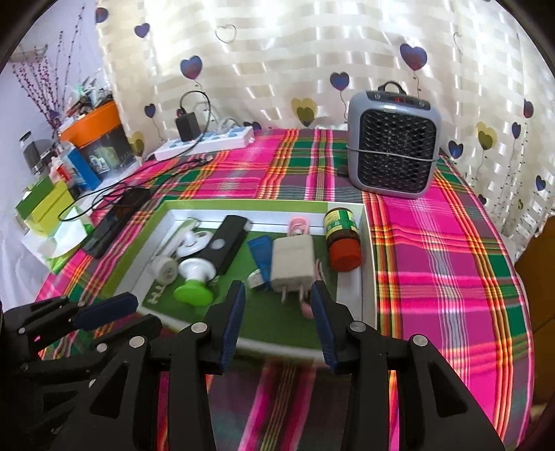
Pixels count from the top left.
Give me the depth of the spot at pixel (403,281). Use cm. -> 16.6
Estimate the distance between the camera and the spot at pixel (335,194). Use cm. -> 26.7
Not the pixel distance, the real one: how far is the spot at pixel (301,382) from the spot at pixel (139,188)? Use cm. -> 41.4
